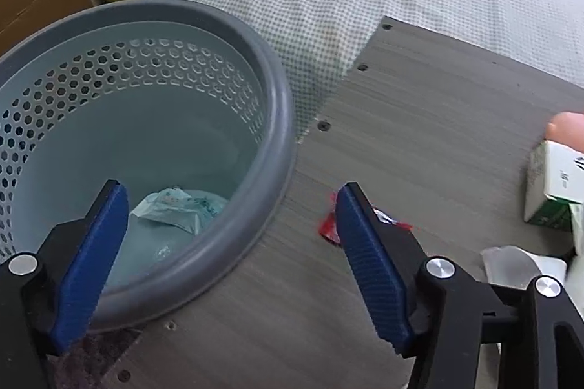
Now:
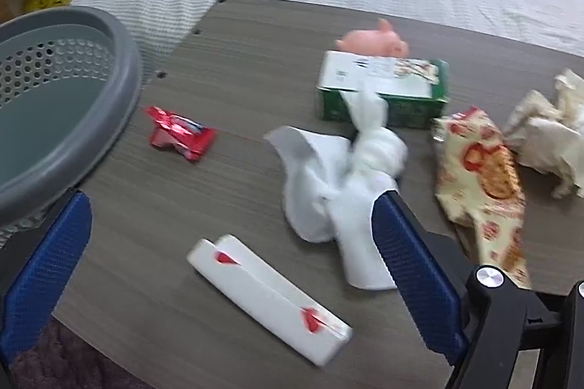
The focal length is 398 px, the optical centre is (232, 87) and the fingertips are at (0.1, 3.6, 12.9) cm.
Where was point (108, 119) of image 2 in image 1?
[270, 194]
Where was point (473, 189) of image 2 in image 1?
out of view
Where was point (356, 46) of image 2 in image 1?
[570, 135]
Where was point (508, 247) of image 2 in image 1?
out of view
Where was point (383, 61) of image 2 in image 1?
out of view
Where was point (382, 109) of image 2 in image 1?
out of view
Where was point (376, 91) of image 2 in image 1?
out of view
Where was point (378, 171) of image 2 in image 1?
out of view
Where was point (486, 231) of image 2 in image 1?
out of view
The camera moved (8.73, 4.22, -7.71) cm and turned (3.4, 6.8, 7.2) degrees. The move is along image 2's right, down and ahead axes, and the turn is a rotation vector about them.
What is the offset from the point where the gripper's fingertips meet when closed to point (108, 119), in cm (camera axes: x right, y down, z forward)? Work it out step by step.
Match in image 1: (270, 194)
Lens distortion: small
Corrected for the turn = (270, 194) rotated by (-3.4, -6.8, -7.2) degrees = (238, 216)
Shift in x = 238 - 108 = 130 px
Pixels from centre = 238 - 232 = 6 px
Depth = (focal length · move right - pixels from centre · move ahead) / shift = (398 · 8.73 - 6 · (-7.71)) / 130 = (3474.54 - (-46.26)) / 130 = 3520.8 / 130 = 27.1 cm
Right of the camera ≈ -8.8 cm
Down from the camera ≈ 2.2 cm
From the fingertips = (right, down, depth) - fingertips = (-8.8, 2.2, 27.1) - (0.1, 3.6, 12.9) = (-8.9, -1.4, 14.2) cm
Between the fingers? no
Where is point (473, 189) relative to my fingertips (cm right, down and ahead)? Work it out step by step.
Match in image 1: out of view, so can't triangulate
Depth ≈ 17.9 cm
Right of the camera ≈ 12.9 cm
Down from the camera ≈ 5.4 cm
From the fingertips = (right, down, depth) - fingertips = (12.9, 5.4, 17.9) - (0.1, 3.6, 12.9) = (12.8, 1.8, 5.0) cm
Between the fingers? no
